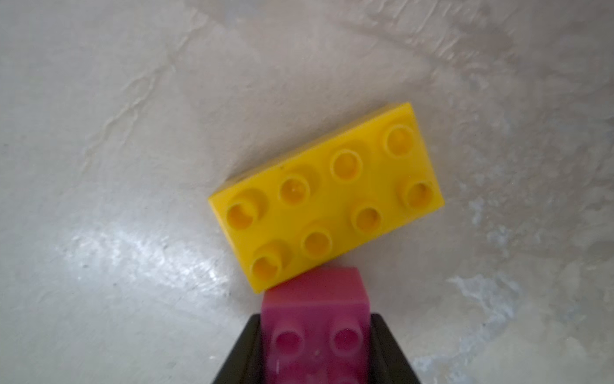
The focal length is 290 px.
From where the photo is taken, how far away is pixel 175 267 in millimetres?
113

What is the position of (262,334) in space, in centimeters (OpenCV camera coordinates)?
(-1.2, 3.7, 8.8)

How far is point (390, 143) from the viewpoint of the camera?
0.274 ft

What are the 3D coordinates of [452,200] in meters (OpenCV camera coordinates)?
(0.056, 0.002, 0.110)

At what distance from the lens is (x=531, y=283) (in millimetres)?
121

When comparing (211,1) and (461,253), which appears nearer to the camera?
(211,1)

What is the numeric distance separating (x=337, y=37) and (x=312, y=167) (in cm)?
4.3

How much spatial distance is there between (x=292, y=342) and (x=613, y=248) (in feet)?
0.44

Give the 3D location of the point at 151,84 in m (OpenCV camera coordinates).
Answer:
(-0.051, -0.033, 0.097)

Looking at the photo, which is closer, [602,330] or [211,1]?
[211,1]

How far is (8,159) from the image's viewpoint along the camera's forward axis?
0.10 meters

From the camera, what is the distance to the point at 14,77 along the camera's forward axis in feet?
0.31

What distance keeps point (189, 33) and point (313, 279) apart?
85mm

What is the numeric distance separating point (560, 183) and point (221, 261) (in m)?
0.13

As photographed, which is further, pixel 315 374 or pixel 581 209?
pixel 581 209

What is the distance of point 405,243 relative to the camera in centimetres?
11.4

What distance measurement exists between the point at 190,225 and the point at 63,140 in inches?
1.91

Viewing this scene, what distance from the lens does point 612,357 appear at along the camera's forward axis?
0.431 feet

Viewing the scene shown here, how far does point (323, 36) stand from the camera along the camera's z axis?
0.310 feet

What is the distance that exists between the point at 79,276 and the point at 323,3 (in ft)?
0.41

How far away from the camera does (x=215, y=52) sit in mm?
95
